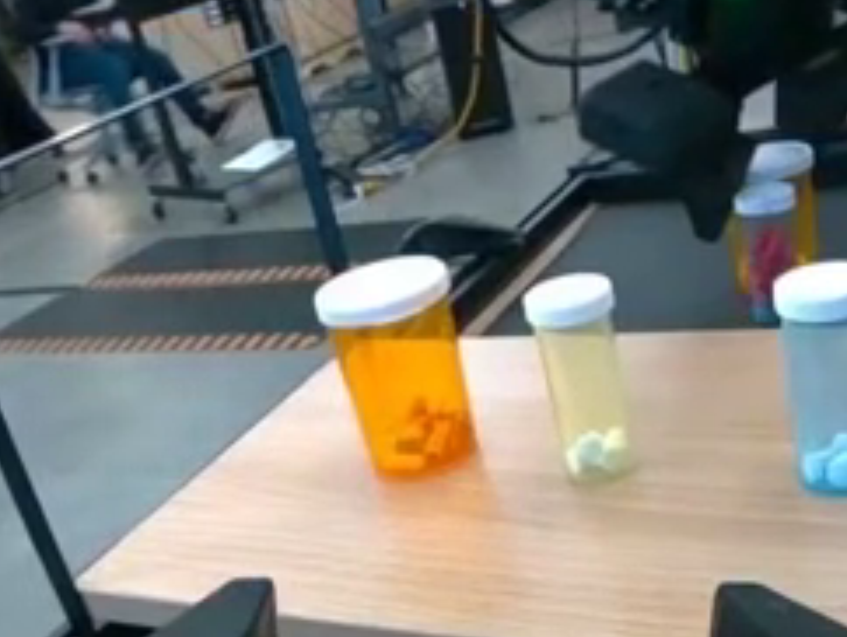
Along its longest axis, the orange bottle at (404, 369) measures 0.076 meters.
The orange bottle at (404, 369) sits 0.382 meters from the camera.
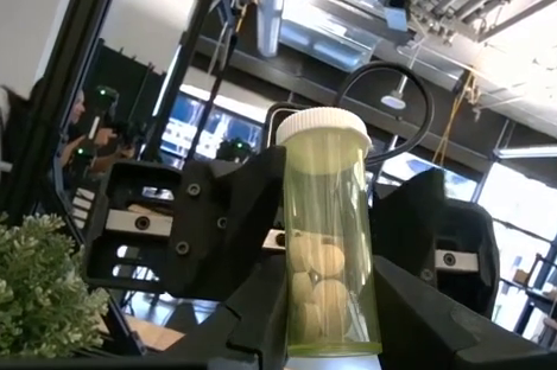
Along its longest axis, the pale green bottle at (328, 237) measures 0.060 meters.
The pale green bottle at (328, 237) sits 0.091 meters from the camera.
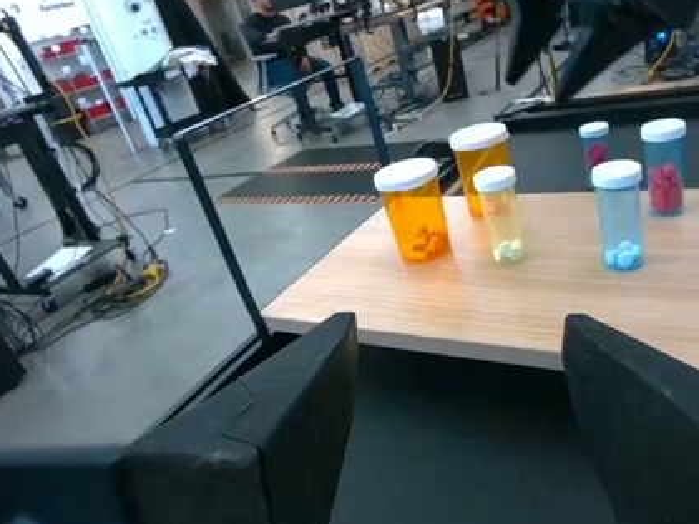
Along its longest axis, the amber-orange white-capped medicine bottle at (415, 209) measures 0.075 meters.
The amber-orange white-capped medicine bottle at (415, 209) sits 0.381 meters from the camera.
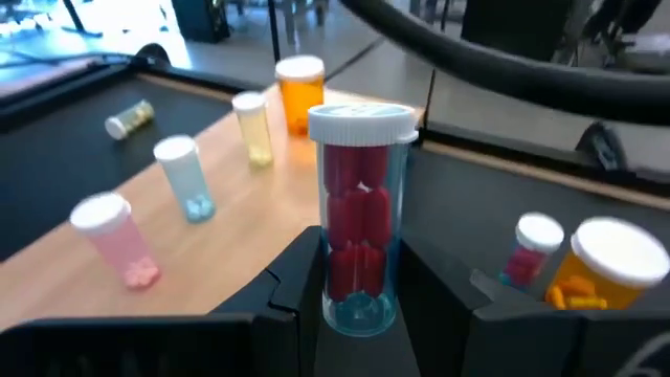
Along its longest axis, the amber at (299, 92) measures 0.077 meters.
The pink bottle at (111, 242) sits 0.189 meters from the camera.
